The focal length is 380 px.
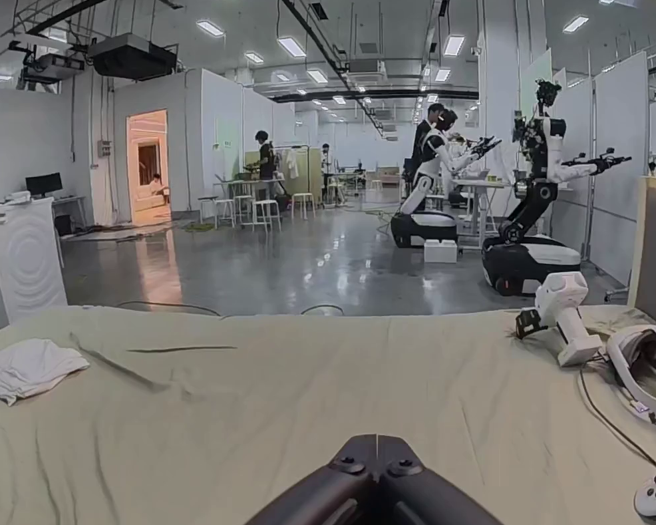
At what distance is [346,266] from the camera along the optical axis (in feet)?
11.03

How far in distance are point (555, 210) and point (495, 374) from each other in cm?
382.6

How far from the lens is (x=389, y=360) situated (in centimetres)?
73.4

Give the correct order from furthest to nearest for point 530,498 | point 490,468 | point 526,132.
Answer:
point 526,132
point 490,468
point 530,498

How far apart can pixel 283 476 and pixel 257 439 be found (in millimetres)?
90

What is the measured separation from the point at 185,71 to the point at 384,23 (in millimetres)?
3935

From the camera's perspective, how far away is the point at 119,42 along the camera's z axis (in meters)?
5.06

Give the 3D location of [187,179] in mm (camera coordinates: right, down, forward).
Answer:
(-2693, -1566, 6820)

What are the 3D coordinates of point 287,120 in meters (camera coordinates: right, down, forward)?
(-0.823, -2.675, 6.864)

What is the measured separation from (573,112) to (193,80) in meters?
6.30

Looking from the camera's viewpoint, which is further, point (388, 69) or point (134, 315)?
point (388, 69)

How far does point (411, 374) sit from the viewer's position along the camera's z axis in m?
0.68

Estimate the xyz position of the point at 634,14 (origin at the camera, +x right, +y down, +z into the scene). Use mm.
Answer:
(5457, -4784, 4397)

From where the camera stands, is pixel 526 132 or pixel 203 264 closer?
pixel 526 132

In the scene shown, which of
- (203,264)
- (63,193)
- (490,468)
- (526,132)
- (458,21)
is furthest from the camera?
(63,193)

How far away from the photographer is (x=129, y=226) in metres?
6.39

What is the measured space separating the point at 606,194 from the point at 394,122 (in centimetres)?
466.1

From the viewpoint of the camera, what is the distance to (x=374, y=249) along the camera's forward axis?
12.971 feet

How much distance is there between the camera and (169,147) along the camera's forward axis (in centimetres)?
672.9

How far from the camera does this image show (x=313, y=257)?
376.1 centimetres

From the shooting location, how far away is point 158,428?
537 millimetres

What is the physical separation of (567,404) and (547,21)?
7.09 metres

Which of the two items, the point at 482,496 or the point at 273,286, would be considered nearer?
the point at 482,496
